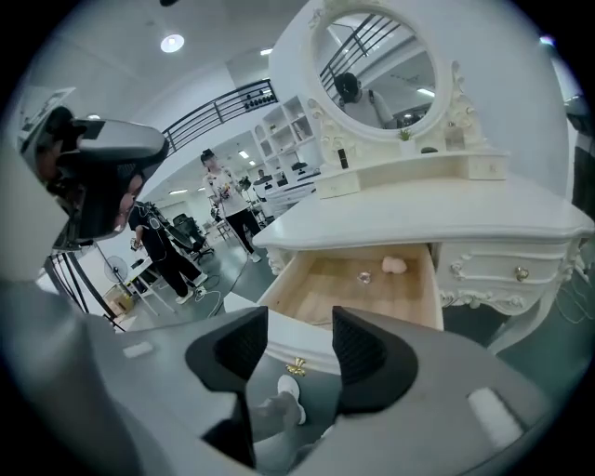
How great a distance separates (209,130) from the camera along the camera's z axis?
9.163 ft

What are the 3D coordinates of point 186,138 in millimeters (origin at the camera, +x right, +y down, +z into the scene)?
(-2962, -2662, 2748)

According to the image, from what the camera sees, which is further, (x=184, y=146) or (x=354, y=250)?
(x=184, y=146)

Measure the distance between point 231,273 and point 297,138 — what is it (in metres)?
2.187

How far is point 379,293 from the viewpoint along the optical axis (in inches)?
10.45

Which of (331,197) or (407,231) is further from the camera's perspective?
(331,197)

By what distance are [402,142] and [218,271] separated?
266.9cm

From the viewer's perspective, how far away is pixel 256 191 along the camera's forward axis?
9.928 ft

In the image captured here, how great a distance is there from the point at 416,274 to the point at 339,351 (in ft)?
0.946

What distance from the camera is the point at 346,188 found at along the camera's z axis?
0.487 metres

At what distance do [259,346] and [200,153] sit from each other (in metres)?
4.423

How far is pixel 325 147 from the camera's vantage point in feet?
1.752

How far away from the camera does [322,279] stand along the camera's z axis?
0.370 metres

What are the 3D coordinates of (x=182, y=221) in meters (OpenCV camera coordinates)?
(-2.368, -0.303, 2.465)

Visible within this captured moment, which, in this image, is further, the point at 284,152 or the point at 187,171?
the point at 187,171

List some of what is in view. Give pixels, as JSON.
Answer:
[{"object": "oval mirror", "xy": [379, 70]}]

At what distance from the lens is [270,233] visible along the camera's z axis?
0.440m

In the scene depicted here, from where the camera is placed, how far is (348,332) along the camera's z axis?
3.26 inches
